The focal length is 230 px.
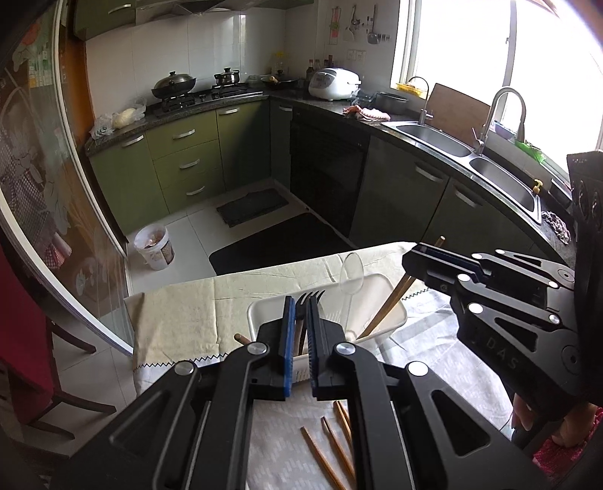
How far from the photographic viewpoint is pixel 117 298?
34.64 inches

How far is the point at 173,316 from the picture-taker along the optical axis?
0.348 meters

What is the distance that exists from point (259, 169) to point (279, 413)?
69.00 inches

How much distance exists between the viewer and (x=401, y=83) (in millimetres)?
1149

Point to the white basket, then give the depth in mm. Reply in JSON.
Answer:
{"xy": [372, 300], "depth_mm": 242}

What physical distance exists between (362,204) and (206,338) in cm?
102.9

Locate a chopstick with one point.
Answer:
(299, 335)

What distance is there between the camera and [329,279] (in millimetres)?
420

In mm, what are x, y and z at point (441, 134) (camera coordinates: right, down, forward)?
(751, -598, 957)

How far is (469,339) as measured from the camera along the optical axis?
7.7 cm

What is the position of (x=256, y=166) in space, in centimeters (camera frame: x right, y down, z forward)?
(-34.1, -63.5, 172.1)

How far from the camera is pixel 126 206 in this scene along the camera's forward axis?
1.233 m

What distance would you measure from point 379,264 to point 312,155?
1041 mm

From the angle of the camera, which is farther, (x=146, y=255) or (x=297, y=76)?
(x=297, y=76)

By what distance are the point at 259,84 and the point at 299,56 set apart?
1.434 feet

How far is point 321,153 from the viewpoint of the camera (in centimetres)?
123.2

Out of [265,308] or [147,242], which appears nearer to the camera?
[265,308]

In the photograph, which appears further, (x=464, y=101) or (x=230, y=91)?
(x=230, y=91)

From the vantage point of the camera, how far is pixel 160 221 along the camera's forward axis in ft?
4.920
